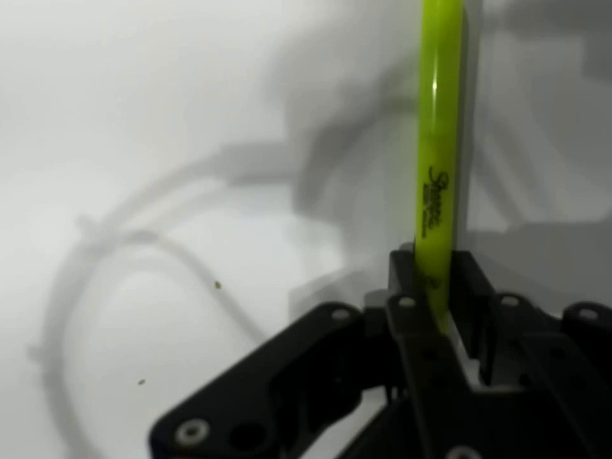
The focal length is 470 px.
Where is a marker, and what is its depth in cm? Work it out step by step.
Position in the image: (440, 128)
Opposite edges: (417, 160), (456, 161)
Span in pixels = sqrt((456 - 417)**2 + (161 - 160)**2) = 39 px
Physical span ~ 1.3 cm
Depth = focal length * physical span / span in pixels = 470 * 1.3 / 39 = 15.7 cm
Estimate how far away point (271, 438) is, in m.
0.09
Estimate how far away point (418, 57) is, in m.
0.15
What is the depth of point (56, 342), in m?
0.19
